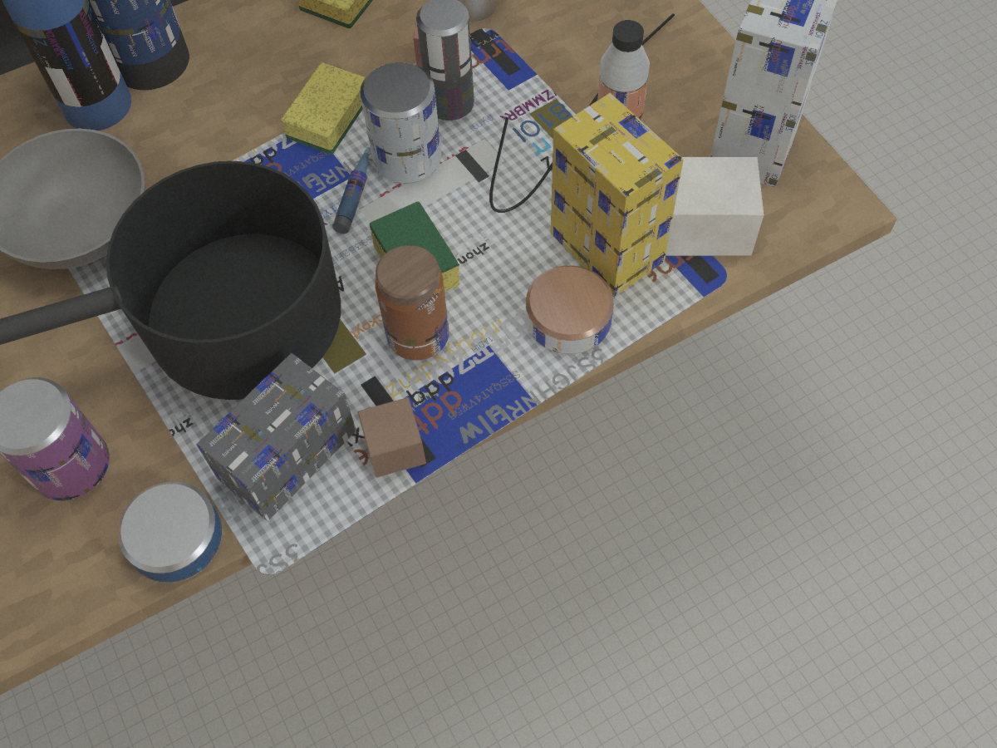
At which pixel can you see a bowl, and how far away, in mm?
[66, 197], 1198 mm

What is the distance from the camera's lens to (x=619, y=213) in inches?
39.86

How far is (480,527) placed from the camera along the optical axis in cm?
165.5

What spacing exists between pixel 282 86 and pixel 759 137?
531mm

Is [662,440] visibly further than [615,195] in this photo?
Yes

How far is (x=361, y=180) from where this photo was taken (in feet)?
3.892

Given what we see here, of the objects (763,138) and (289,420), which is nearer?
(289,420)

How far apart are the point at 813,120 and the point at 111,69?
4.140 feet

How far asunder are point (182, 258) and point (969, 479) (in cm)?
117.6

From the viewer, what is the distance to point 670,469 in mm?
1691

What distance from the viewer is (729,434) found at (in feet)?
5.632

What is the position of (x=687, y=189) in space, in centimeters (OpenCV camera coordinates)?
(18.4, -18.0, 110.2)

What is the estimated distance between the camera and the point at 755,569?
1615mm

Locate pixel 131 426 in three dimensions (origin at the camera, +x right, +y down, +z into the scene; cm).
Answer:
(-34.9, 5.0, 107.4)

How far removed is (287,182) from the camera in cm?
107.0

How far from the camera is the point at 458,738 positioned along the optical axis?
1514mm

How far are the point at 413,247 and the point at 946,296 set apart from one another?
113.2 centimetres

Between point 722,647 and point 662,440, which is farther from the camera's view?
point 662,440
